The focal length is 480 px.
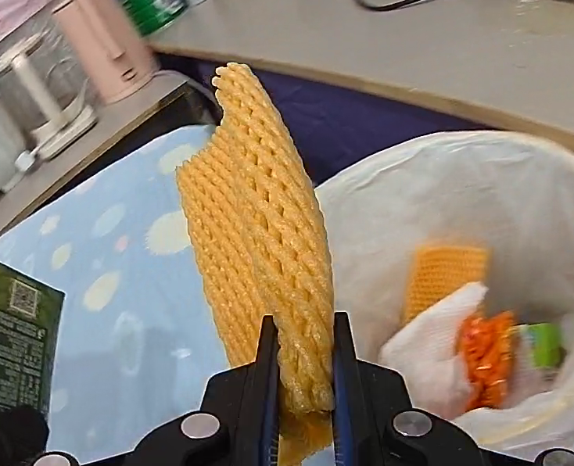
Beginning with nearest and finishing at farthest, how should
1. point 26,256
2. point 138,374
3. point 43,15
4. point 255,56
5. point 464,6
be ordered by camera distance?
point 138,374 → point 464,6 → point 26,256 → point 255,56 → point 43,15

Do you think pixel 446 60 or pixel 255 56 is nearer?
pixel 446 60

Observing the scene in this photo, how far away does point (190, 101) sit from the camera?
86.7cm

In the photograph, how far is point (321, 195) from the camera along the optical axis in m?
0.370

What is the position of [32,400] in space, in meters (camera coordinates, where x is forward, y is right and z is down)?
(0.156, -0.095, 0.063)

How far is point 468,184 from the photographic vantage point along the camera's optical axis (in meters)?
0.373

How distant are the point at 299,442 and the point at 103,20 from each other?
0.914 m

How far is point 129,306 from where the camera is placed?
410mm

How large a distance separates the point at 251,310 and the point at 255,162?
46 mm

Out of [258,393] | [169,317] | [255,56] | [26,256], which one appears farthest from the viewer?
[255,56]

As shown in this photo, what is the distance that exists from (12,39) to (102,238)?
757mm

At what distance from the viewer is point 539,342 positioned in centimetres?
36.5

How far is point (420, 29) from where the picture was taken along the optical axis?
47.7 centimetres

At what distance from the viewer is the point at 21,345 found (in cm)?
16.0

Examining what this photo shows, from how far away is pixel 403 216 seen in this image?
403mm

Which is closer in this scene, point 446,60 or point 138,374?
point 138,374

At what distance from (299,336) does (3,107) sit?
956 mm

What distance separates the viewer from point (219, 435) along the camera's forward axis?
0.252 ft

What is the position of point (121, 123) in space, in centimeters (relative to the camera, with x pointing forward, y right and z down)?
(84.1, -30.5, -19.9)

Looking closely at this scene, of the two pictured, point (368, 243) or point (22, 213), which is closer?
point (368, 243)

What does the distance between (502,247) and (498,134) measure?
0.110 m

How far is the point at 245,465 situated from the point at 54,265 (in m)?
0.505

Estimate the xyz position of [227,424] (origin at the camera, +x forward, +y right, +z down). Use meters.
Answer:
(0.082, -0.011, 0.034)
